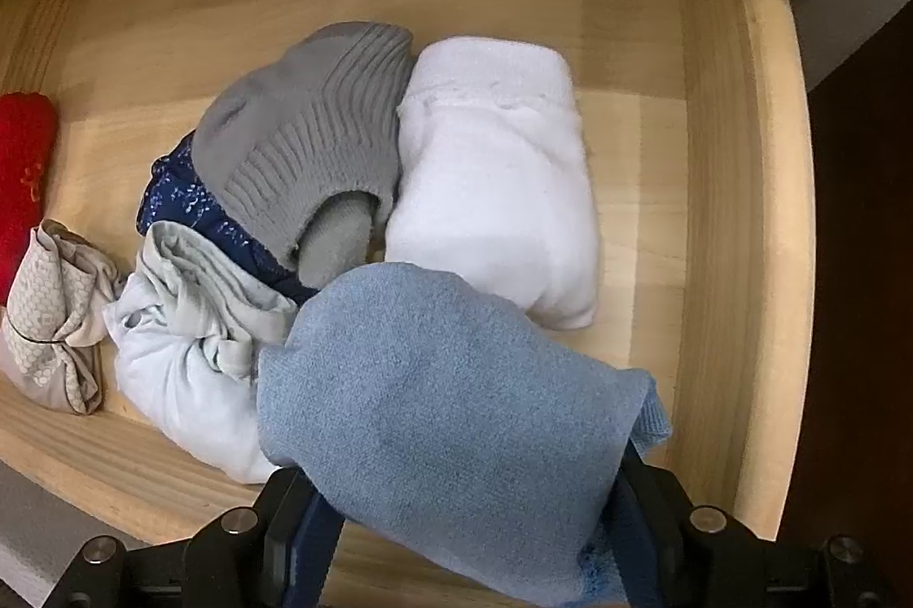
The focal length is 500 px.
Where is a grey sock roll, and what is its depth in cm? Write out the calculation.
Pixel: (335, 242)
Opposite edges: (304, 234), (368, 246)
Size in the image = √((368 - 304)² + (246 - 234)²) = 65 px
Physical size ≈ 2.3 cm
Depth = focal length × physical size / size in the image = 500 × 2.3 / 65 = 17.7 cm
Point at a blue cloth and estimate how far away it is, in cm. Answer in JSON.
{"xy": [431, 411], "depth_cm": 9.3}
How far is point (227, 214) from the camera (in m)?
0.168
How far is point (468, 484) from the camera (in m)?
0.092
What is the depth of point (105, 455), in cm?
16.5
